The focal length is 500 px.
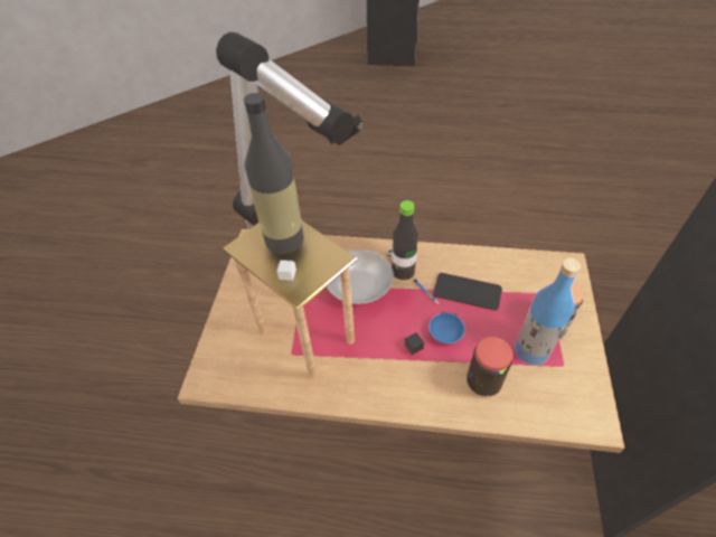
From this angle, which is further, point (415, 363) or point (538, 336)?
point (415, 363)

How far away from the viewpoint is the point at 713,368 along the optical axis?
1.037 meters

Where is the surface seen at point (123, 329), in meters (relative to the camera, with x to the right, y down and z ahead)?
(-0.954, 0.248, 2.036)

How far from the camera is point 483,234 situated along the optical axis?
7.545ft

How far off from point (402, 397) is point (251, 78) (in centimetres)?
70.7

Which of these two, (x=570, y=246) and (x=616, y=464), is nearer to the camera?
(x=616, y=464)

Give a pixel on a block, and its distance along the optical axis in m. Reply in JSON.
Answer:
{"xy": [414, 344], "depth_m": 1.107}

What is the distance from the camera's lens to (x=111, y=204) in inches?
99.03

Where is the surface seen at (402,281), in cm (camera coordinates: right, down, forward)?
(11.1, 3.2, 126.0)

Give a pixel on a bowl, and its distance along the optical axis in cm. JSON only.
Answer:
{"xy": [366, 278], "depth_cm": 126.4}

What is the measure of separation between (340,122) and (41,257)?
6.315ft

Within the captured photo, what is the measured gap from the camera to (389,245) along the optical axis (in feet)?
4.390

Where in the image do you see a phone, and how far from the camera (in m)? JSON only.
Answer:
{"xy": [468, 291], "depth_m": 1.222}

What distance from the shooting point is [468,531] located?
1.525m

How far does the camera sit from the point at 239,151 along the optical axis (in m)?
1.060

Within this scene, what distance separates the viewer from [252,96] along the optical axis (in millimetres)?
729

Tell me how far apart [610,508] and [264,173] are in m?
1.414

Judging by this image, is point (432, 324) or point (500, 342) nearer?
point (500, 342)

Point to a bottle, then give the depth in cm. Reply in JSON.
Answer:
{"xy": [405, 244], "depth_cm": 115.7}

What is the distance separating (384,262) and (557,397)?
1.637 ft

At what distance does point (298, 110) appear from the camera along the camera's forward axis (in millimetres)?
1005
